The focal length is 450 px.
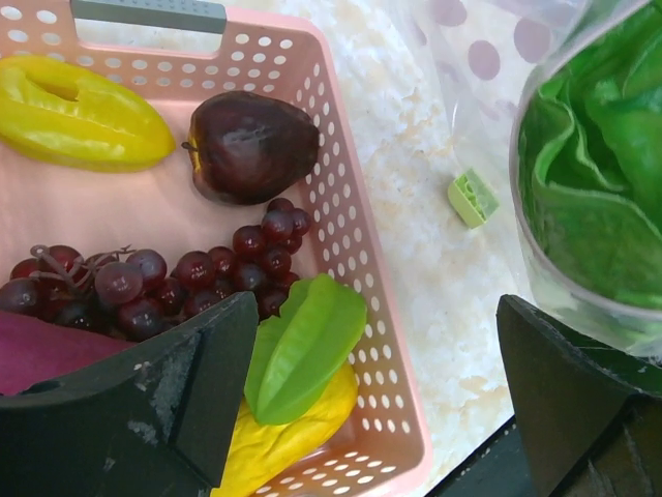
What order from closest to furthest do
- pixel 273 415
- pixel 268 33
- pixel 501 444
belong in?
pixel 273 415, pixel 268 33, pixel 501 444

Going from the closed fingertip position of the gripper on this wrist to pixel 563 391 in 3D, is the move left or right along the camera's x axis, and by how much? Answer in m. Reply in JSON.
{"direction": "right", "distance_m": 0.035}

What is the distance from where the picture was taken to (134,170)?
0.991 ft

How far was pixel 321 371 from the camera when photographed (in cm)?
23.9

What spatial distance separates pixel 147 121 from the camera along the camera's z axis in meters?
0.28

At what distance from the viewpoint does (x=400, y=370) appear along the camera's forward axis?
0.847 feet

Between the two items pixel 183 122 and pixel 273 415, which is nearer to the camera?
pixel 273 415

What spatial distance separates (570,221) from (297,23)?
23.6 centimetres

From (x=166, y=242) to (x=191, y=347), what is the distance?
216 millimetres

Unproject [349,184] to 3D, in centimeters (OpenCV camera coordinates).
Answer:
(1.2, -4.0, 28.6)

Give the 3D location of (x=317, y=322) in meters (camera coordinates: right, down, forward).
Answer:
(-0.007, 0.041, 0.252)

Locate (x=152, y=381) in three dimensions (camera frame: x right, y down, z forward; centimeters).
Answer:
(-3.3, 2.5, 8.6)

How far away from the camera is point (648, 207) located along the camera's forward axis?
122 millimetres

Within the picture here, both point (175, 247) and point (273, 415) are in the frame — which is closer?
point (273, 415)

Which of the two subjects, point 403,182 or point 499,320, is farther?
point 403,182

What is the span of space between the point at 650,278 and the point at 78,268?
0.800 ft

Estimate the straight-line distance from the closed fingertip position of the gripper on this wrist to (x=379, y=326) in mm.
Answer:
128

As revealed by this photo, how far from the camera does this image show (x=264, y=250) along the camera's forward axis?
0.949 feet

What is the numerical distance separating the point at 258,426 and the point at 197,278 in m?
0.09

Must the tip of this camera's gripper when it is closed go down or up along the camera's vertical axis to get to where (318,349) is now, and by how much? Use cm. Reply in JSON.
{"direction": "down", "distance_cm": 3.5}

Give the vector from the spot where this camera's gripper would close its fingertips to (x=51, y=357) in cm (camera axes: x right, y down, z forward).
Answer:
(-12.3, 2.3, 3.6)

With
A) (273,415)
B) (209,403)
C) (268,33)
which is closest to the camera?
(209,403)

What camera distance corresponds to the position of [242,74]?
1.058ft

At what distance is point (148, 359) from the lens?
0.306ft

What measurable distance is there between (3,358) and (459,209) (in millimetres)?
340

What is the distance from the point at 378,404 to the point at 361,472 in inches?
1.70

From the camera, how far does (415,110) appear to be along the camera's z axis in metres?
0.43
